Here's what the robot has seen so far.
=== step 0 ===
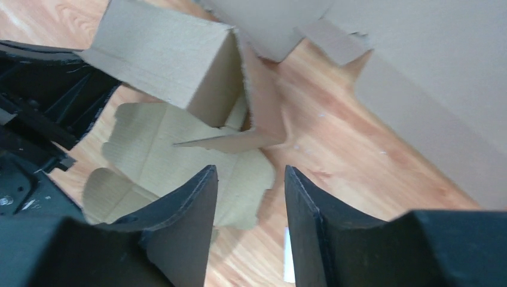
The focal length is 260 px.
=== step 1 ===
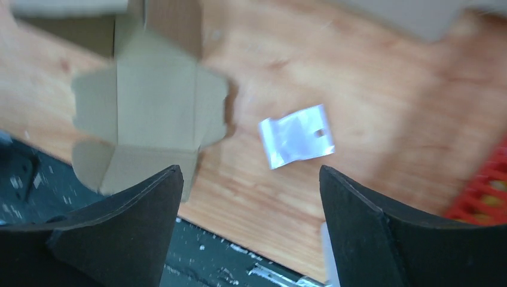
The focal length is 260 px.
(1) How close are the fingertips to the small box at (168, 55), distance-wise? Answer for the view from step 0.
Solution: 9.0 centimeters
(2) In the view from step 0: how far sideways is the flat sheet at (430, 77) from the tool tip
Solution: right by 17.3 centimeters
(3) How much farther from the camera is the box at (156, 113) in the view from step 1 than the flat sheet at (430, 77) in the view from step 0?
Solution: 6.5 centimeters
